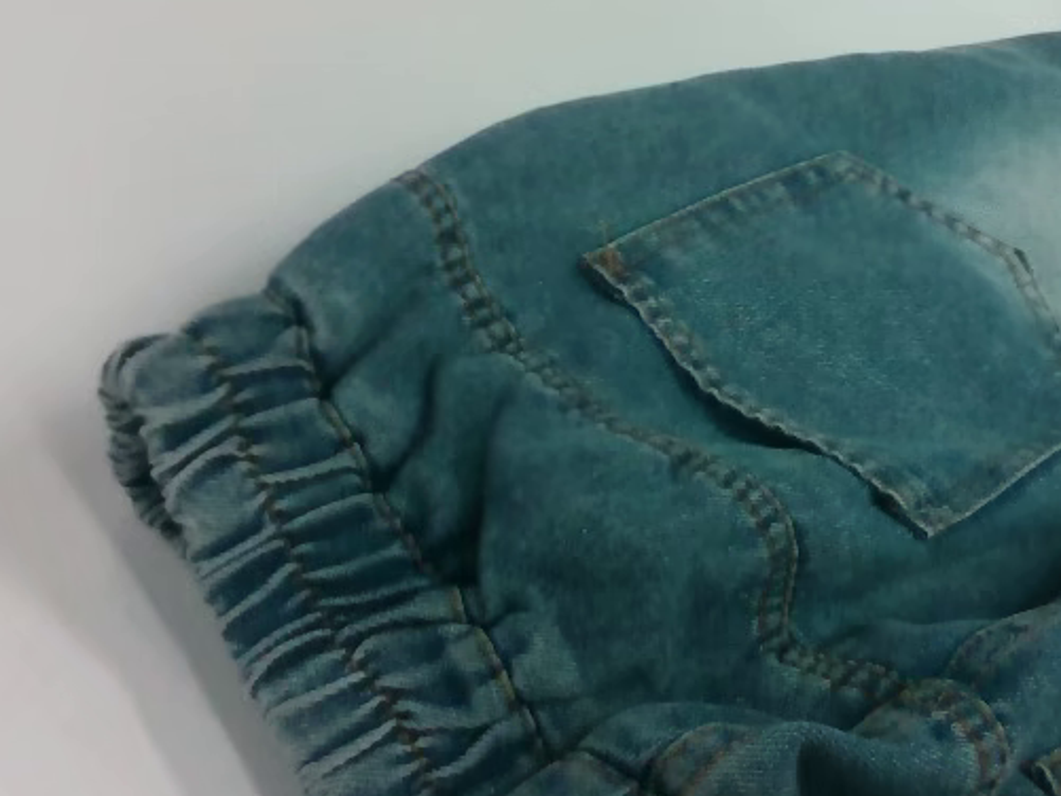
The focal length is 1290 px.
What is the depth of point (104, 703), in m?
0.232
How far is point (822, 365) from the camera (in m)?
0.342
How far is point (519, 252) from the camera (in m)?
0.310
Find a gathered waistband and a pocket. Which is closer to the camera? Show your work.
Gathered waistband: at (301, 562), depth ≈ 24.7 cm
Pocket: at (850, 339), depth ≈ 34.9 cm
Compare the depths: 24.7 < 34.9
Answer: gathered waistband
